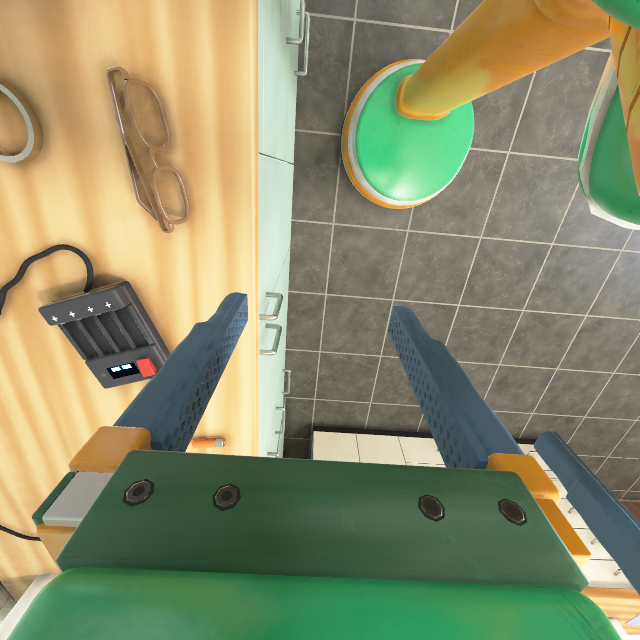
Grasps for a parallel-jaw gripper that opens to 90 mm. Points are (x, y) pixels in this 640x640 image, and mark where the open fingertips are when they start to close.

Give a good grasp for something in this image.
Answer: [[123, 161], [183, 158]]

